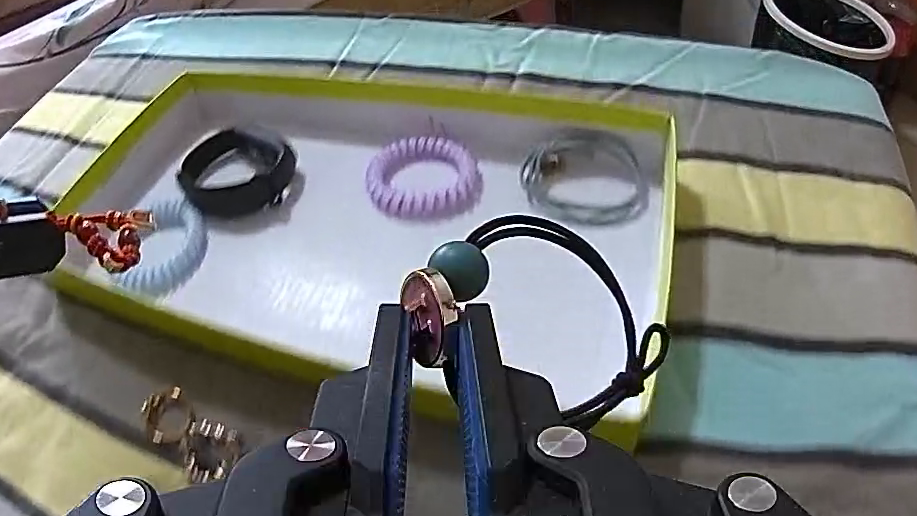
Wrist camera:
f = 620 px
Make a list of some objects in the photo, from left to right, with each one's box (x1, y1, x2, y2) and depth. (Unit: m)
- green and white tray: [53, 72, 676, 406]; 0.258 m
- light blue coil bracelet: [115, 194, 208, 297]; 0.267 m
- black wristband: [177, 128, 297, 219]; 0.308 m
- purple coil hair tie: [366, 134, 483, 219]; 0.281 m

